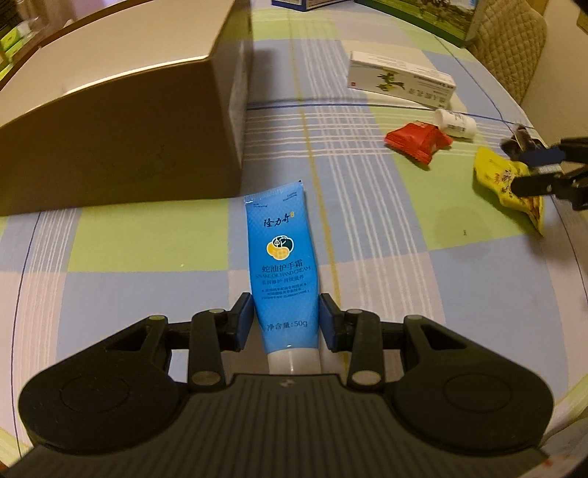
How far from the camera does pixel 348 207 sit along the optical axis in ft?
0.669

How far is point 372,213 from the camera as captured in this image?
20.1 cm

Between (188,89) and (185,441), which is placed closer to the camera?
(185,441)

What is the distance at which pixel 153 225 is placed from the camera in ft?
0.643

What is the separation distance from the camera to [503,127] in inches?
10.45

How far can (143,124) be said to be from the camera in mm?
132

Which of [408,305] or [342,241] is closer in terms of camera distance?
[408,305]

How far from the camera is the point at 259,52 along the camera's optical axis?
315 mm

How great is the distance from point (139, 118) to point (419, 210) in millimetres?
209

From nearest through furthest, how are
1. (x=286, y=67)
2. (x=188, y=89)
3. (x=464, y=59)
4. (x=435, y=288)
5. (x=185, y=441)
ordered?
(x=185, y=441)
(x=188, y=89)
(x=435, y=288)
(x=286, y=67)
(x=464, y=59)

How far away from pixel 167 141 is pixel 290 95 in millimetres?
170

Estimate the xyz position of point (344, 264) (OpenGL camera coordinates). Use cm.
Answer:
(3.9, -2.2, -18.2)

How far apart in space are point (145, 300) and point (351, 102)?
26.8 cm

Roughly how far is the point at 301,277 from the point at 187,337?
79mm

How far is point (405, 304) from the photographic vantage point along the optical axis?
0.551ft

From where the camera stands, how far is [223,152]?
16.1 cm

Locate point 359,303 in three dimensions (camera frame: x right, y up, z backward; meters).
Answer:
(0.047, -0.047, -0.169)

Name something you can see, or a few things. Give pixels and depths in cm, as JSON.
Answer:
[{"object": "brown cardboard box", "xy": [129, 129], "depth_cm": 13.3}, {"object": "bag", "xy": [504, 184], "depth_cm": 18.7}, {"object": "blue hand cream tube", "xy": [281, 265], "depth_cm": 15.8}]
